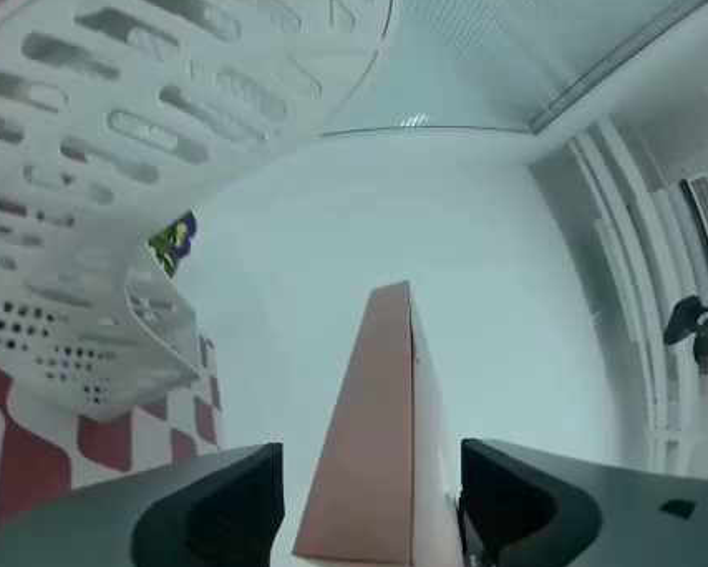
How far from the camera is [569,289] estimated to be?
4.107 feet

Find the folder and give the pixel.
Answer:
(378, 446)

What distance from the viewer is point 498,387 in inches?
38.29

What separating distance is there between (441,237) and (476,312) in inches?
14.71

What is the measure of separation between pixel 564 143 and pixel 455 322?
1385 millimetres

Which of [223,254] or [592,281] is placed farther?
[592,281]

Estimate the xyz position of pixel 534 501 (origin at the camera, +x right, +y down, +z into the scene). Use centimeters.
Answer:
(4.1, 4.9, 3.6)

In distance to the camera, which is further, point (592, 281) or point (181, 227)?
point (592, 281)

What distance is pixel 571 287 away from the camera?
49.55 inches

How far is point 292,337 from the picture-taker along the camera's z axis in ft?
2.830

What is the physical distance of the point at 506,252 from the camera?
3.859 feet

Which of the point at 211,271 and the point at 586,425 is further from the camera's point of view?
the point at 586,425

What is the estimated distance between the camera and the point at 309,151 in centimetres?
79.8

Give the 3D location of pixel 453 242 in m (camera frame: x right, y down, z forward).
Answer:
(0.452, -0.197, 1.109)

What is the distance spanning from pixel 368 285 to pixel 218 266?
0.563 meters

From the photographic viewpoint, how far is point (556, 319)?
3.813ft

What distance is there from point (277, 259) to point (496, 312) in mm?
987

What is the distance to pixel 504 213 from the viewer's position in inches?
49.18
